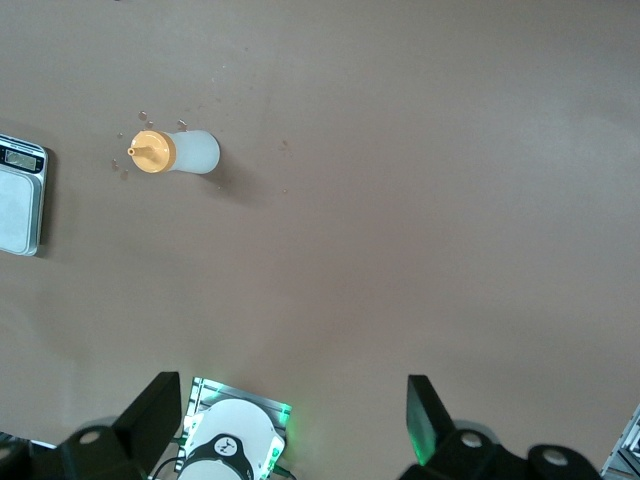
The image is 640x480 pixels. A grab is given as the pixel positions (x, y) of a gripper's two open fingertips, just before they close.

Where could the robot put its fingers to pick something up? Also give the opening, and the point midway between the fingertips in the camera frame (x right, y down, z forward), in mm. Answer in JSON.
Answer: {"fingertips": [[159, 123], [164, 179]], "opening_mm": 72, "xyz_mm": [-212, -118, 508]}

